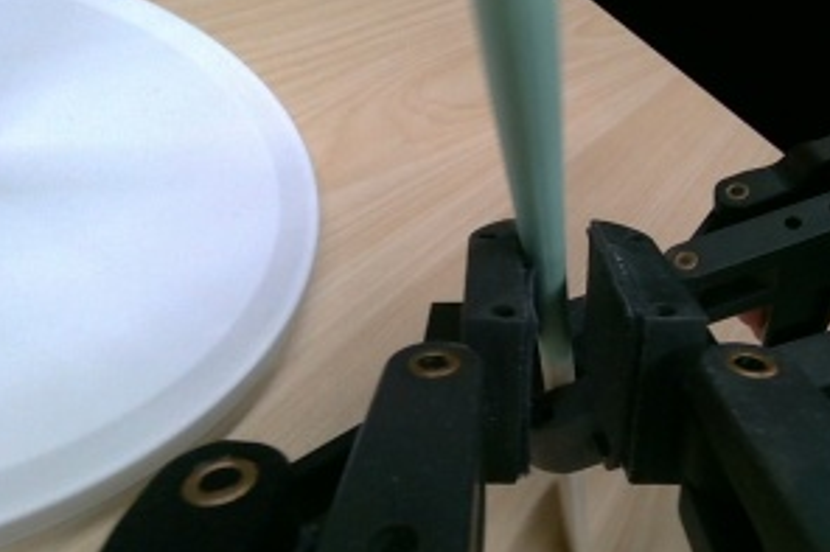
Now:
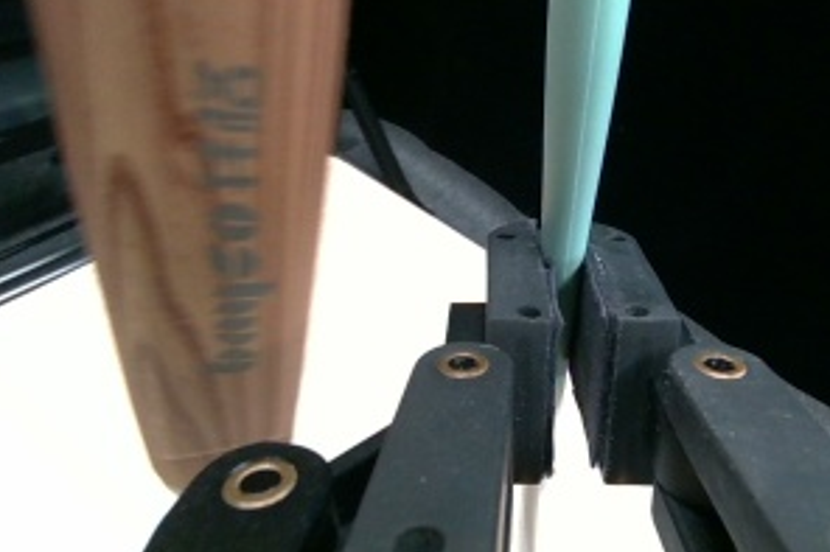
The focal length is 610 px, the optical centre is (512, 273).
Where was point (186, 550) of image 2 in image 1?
on the gripper
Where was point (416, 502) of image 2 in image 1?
on the gripper
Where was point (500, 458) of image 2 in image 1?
on the gripper
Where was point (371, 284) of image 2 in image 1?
out of view
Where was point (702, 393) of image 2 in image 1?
on the gripper
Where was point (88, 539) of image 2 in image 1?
out of view
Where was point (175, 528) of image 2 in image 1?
on the gripper
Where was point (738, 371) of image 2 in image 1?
on the gripper
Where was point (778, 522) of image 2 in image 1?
on the gripper
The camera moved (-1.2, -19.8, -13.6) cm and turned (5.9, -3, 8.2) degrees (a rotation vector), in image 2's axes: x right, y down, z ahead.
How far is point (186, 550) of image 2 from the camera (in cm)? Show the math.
In image 1: it moves with the camera, so can't triangulate
Depth by eye ≈ 5.3 cm
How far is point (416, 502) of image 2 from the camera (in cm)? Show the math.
In image 1: it moves with the camera, so can't triangulate
Depth by eye ≈ 5.5 cm
